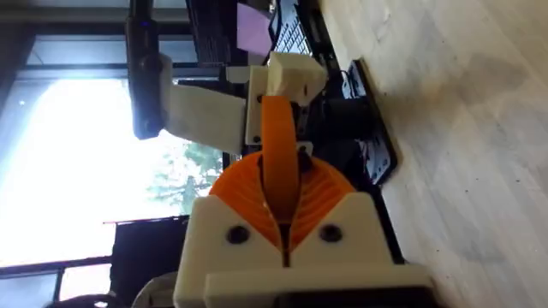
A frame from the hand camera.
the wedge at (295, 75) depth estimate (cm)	25.0
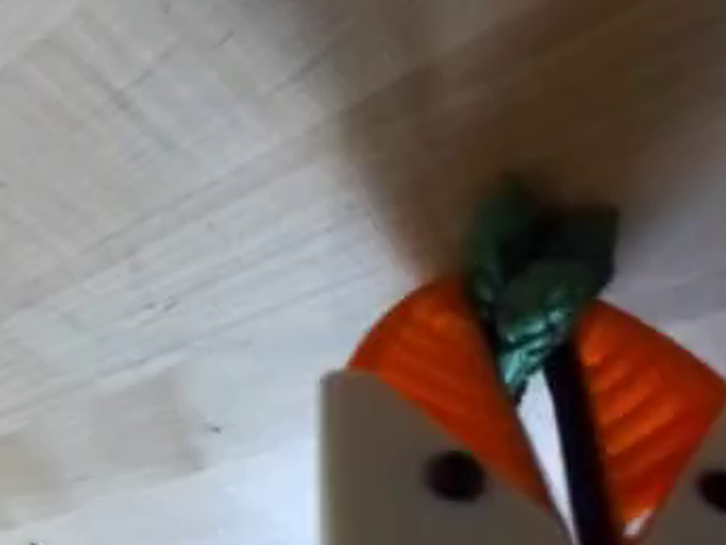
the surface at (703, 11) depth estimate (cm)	15.4
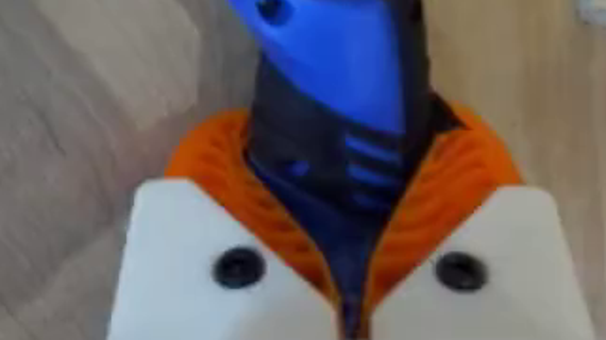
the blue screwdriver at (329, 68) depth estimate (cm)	17.1
